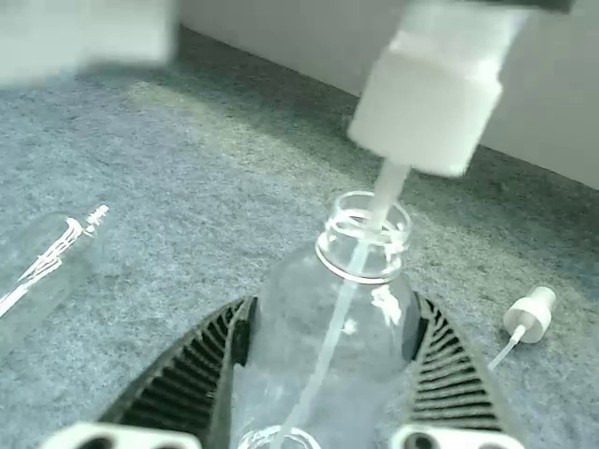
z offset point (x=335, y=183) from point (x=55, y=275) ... 4.3 inches
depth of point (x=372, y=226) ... 3.9 inches
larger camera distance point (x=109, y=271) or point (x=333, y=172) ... Point (x=333, y=172)
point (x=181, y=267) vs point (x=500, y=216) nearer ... Point (x=181, y=267)
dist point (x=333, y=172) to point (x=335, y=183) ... 0.7 inches
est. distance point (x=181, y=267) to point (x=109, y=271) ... 1.7 inches
